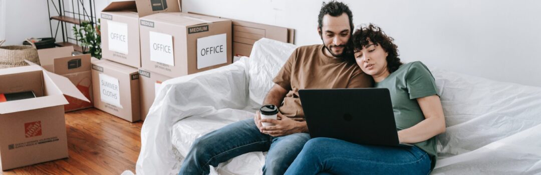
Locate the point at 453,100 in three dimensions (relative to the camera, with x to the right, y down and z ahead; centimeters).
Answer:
(67, 5, 172)

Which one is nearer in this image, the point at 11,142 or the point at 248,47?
the point at 11,142

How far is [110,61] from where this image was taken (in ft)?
10.9

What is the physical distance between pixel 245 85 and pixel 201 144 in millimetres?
651

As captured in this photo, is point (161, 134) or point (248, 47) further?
point (248, 47)

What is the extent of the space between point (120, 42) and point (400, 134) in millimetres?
2169

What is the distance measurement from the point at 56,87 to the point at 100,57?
3.79 feet

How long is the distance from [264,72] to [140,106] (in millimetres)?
1195

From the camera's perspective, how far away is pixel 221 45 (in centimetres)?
288

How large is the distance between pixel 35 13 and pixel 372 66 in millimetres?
3992

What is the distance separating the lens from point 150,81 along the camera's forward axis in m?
3.00

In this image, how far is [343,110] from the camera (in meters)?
1.47

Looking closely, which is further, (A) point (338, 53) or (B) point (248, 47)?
(B) point (248, 47)

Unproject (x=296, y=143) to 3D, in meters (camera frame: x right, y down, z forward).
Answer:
(0.10, 0.20, 1.71)

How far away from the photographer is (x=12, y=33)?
4531mm

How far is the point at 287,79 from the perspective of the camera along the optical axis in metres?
2.07

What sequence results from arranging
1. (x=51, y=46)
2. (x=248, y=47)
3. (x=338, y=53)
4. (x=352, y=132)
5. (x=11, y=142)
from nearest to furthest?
(x=352, y=132) → (x=338, y=53) → (x=11, y=142) → (x=248, y=47) → (x=51, y=46)

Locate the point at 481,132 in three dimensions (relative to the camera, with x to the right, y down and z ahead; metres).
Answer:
(0.73, 0.16, 1.63)

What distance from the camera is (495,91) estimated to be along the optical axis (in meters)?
1.68

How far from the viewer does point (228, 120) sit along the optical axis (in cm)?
218

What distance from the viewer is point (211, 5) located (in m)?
3.06

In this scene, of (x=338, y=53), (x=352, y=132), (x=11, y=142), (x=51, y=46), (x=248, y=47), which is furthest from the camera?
(x=51, y=46)

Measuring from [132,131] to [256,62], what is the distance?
107 cm
